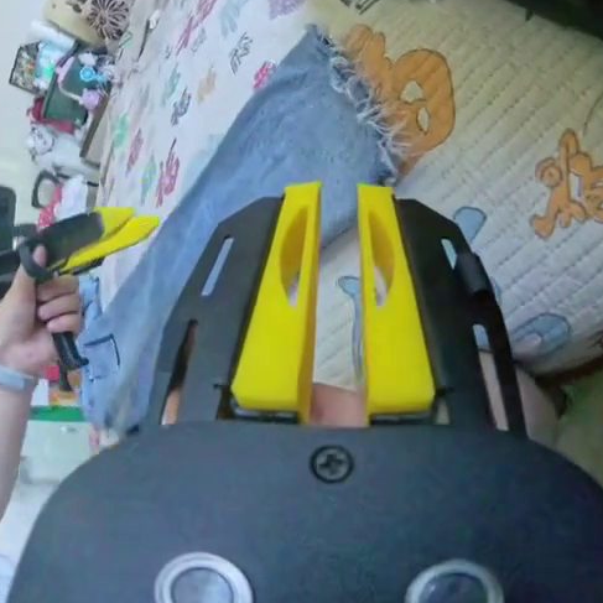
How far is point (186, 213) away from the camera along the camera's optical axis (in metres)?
0.48

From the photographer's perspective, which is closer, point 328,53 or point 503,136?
point 503,136

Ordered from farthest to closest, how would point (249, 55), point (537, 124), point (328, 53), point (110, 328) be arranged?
point (110, 328) → point (249, 55) → point (328, 53) → point (537, 124)

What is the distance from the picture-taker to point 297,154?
0.33m

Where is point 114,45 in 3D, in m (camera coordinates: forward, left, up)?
(1.643, 1.281, 1.523)

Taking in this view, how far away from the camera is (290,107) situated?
0.33 metres

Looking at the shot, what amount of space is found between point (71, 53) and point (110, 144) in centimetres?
129.4

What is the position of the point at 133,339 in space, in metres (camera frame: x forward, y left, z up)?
(0.597, 0.298, -0.081)

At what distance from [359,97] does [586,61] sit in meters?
0.20

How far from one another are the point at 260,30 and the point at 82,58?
2319 mm

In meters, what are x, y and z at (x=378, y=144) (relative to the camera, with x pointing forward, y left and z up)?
(0.261, -0.063, 0.128)

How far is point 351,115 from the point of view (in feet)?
0.91

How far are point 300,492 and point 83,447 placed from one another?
3315 millimetres

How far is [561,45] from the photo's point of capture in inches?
5.93

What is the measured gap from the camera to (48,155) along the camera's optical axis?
213.8 cm

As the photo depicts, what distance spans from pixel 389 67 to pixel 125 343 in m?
0.62

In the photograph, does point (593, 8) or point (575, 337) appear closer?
point (593, 8)

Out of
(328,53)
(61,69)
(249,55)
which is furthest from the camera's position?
(61,69)

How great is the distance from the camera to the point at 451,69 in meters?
0.22

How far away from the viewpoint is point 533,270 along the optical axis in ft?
0.64

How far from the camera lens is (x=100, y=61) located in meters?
1.79

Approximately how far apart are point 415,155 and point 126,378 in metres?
0.60

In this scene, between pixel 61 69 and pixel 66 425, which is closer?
pixel 61 69
